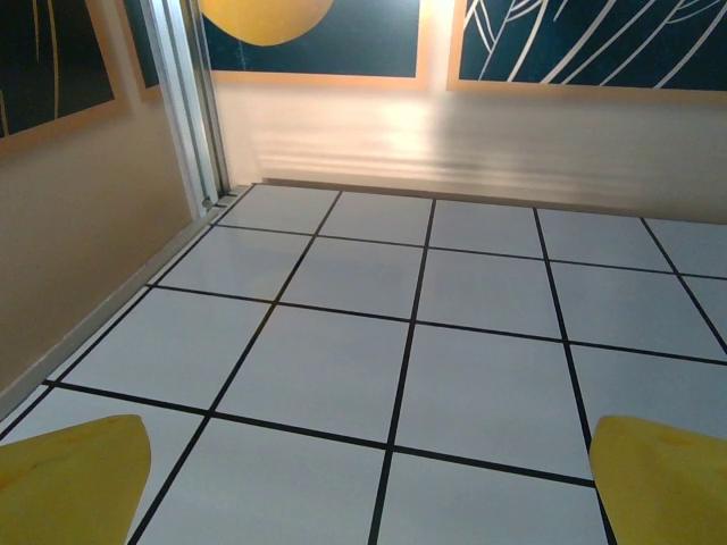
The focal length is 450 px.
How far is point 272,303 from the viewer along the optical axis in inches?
12.81

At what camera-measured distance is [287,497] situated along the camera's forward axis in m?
0.205

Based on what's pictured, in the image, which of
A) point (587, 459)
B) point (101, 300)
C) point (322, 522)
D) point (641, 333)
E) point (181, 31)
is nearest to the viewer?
point (322, 522)

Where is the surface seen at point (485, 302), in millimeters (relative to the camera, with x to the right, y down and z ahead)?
(90, 20, 325)

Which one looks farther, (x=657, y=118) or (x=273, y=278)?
(x=657, y=118)

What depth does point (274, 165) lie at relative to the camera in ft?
1.695

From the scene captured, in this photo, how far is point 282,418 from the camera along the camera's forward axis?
9.53 inches

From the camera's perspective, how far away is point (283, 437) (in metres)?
0.232

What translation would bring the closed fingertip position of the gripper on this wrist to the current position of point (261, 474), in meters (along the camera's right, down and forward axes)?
(-0.049, 0.061, 0.121)

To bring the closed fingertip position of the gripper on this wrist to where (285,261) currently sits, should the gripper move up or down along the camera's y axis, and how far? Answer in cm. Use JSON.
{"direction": "up", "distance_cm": 4.5}

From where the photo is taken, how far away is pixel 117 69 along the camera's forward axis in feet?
1.290

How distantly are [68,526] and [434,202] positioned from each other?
42.2 cm

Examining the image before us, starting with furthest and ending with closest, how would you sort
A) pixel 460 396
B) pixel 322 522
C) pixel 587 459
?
pixel 460 396, pixel 587 459, pixel 322 522

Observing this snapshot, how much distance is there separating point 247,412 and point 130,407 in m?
0.067

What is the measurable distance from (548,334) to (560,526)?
0.129 metres

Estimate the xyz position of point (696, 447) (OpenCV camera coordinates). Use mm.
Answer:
(57, 29, 75)

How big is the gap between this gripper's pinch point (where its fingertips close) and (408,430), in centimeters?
15.0

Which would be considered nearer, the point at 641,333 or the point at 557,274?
the point at 641,333

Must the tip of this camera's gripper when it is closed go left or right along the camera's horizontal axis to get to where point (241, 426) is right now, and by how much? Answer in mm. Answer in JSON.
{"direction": "left", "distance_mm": 65}

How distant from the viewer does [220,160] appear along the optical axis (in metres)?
0.522

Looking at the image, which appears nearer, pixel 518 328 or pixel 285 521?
pixel 285 521

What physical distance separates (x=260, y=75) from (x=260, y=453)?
387 millimetres

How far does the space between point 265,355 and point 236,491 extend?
8.9 centimetres

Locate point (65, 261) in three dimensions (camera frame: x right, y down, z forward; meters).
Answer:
(-0.236, -0.011, 0.355)

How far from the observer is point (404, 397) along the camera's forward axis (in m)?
0.253

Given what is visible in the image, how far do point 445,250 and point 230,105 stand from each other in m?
0.292

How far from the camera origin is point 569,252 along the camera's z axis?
38.0cm
